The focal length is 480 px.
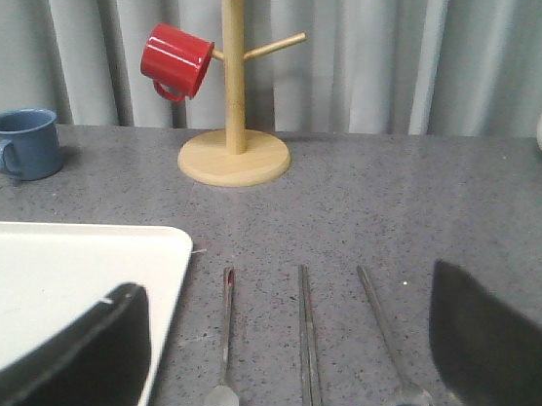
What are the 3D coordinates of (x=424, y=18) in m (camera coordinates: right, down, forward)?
(0.209, -0.251, 0.642)

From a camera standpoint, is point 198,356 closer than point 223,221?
Yes

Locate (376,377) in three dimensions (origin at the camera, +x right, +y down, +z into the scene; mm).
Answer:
(78, 128, 360)

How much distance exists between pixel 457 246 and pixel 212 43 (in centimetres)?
36.2

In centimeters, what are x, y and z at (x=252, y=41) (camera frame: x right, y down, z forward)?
(-2.6, -23.0, 67.7)

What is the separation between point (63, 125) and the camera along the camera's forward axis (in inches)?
28.46

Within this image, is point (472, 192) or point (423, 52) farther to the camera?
point (423, 52)

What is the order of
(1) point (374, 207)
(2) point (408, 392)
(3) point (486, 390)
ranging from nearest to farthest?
(3) point (486, 390), (2) point (408, 392), (1) point (374, 207)

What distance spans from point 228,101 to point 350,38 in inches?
7.85

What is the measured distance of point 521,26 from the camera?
25.15 inches

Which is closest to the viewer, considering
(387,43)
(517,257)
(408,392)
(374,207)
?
(408,392)

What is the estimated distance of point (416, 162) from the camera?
64.5 centimetres

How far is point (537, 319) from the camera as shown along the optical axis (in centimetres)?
40.8

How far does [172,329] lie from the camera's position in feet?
1.299

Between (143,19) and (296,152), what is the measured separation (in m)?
0.287

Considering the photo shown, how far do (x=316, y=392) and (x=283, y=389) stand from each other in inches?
0.93

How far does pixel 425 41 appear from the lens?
642 mm

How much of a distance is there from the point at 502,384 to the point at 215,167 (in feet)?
1.740

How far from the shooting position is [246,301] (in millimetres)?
423

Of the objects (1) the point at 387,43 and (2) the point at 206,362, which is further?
(1) the point at 387,43

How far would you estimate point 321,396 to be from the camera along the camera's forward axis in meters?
0.345

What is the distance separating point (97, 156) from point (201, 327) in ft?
1.121

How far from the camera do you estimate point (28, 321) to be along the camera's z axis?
0.399 metres
